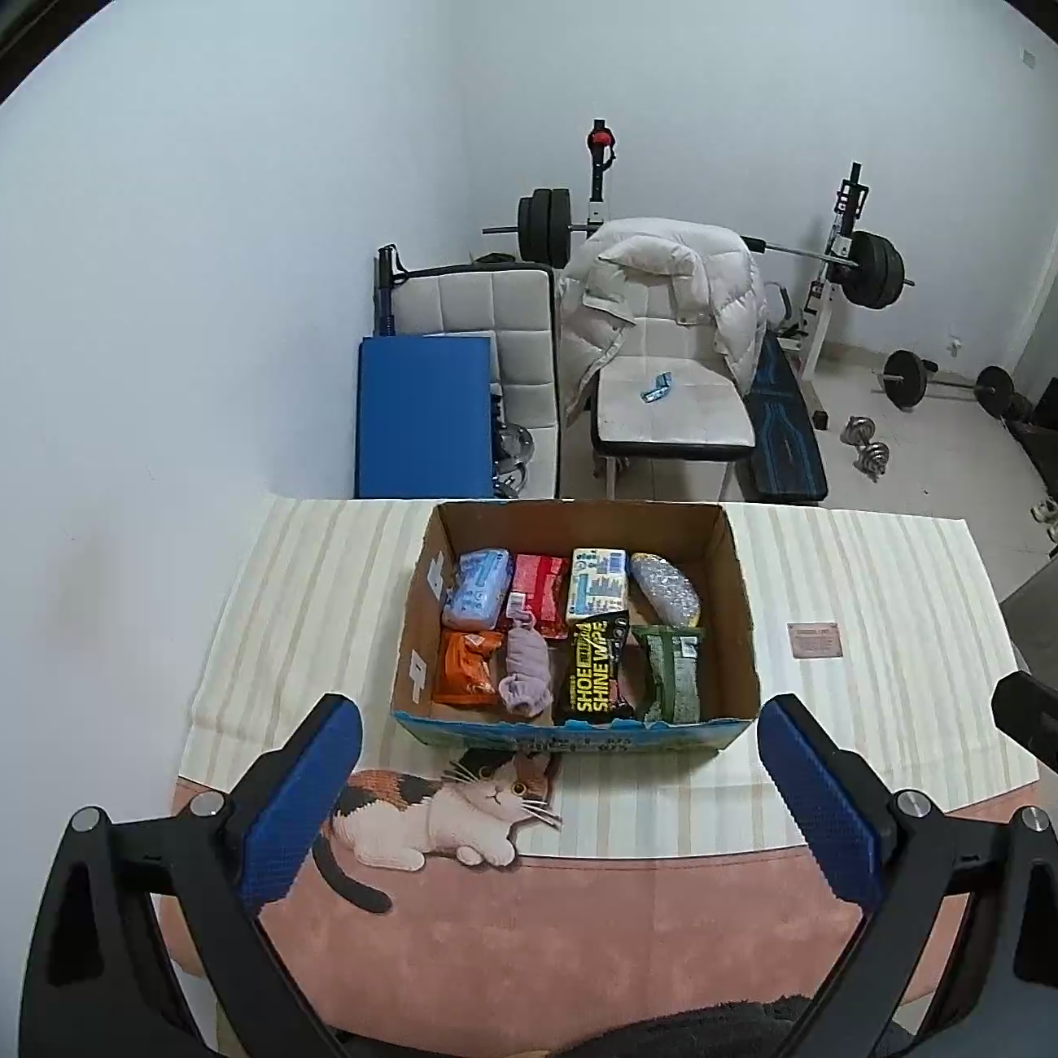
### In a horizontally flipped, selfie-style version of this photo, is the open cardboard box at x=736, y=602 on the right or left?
left

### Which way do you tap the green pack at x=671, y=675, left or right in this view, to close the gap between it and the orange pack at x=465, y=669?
left

